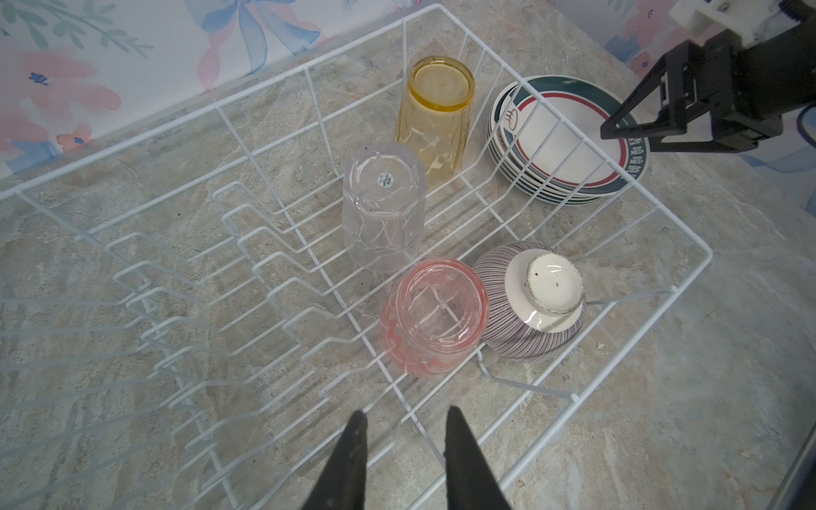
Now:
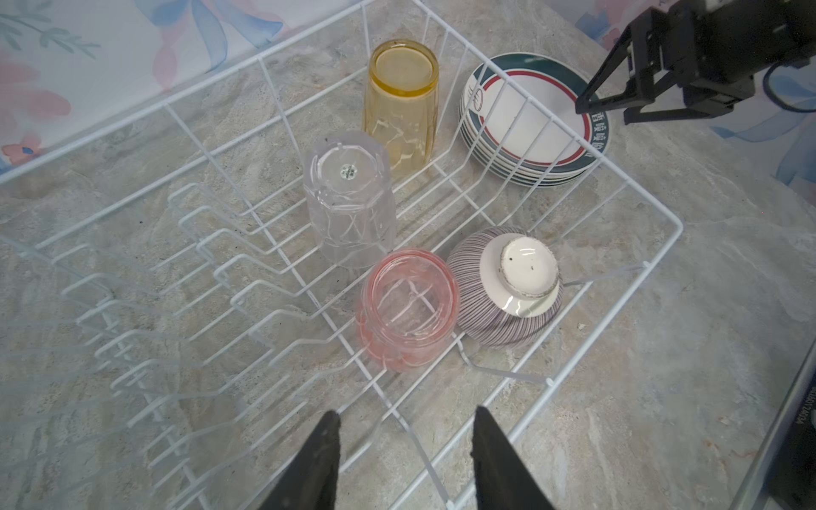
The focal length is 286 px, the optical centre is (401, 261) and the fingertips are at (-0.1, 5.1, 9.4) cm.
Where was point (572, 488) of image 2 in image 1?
[585, 507]
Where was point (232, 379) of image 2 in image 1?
[258, 371]
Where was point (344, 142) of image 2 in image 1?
[383, 151]
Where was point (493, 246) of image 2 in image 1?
[519, 260]
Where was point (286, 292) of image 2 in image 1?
[315, 290]
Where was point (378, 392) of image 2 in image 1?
[398, 395]
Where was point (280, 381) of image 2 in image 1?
[305, 377]
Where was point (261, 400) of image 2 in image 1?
[285, 394]
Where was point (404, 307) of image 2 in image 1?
[427, 314]
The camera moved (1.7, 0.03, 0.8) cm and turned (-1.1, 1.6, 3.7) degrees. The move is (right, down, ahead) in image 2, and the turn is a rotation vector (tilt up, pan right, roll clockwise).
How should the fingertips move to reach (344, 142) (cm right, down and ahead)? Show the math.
Match in image 1: (383, 151)
Lens distortion: small
Corrected for the turn = (383, 151) rotated by (1.1, -1.6, -3.7) degrees = (367, 146)
Disparity in x = 367 - 344 = 23 px
Pixels from centre = 367 - 401 = -34 px
Depth = (focal length * move right - pixels from centre * move ahead) / disparity = (286 * 1.7 - (-34) * 0.8) / 23 = (486.2 - (-27.2)) / 23 = 513.4 / 23 = 22.3 cm
Right of the camera: about -4.4 cm
Down from the camera: about -8.7 cm
From the fingertips = (right, down, depth) - fingertips = (-4.4, -8.7, 22.3) - (-0.1, 5.1, 9.4) = (-4.3, -13.8, 12.9) cm
Between the fingers? no
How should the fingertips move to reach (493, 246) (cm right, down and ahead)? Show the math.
Match in image 1: (519, 260)
Lens distortion: small
Corrected for the turn = (519, 260) rotated by (1.1, -1.6, -3.7) degrees = (509, 247)
Disparity in x = 509 - 493 = 16 px
Pixels from centre = 509 - 401 = 108 px
Depth = (focal length * move right - pixels from centre * move ahead) / disparity = (286 * 1.7 - 108 * 0.8) / 16 = (486.2 - 86.4) / 16 = 399.8 / 16 = 25.0 cm
Right of the camera = (x - centre x) * depth / focal length = (493 - 401) * 25.0 / 286 = 8.0 cm
Down from the camera = (y - centre y) * depth / focal length = (246 - 261) * 25.0 / 286 = -1.3 cm
From the fingertips = (right, down, depth) - fingertips = (8.0, -1.3, 25.0) - (-0.1, 5.1, 9.4) = (8.1, -6.4, 15.6) cm
Between the fingers? no
